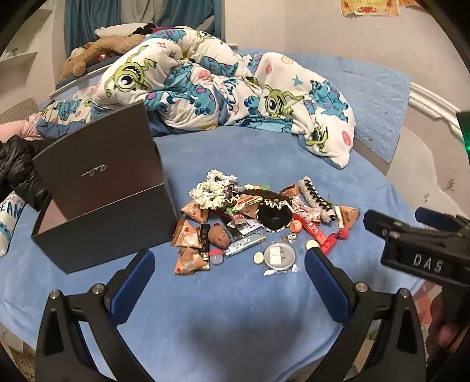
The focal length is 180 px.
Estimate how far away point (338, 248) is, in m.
0.289
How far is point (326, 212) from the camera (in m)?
0.322
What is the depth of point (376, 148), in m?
0.574
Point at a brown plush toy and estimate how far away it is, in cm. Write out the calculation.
Position in the image: (219, 238)
Edge pixels: (212, 244), (225, 231)
Size in the image = sqrt((225 - 212)^2 + (244 - 231)^2) = 18 px
Real size ≈ 3.2 cm
Depth = focal length * real size / size in the image = 180 * 3.2 / 18 = 32.0 cm
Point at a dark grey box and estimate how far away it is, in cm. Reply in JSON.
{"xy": [134, 222], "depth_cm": 26.5}
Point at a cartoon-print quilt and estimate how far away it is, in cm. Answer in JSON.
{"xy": [186, 76], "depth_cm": 66.0}
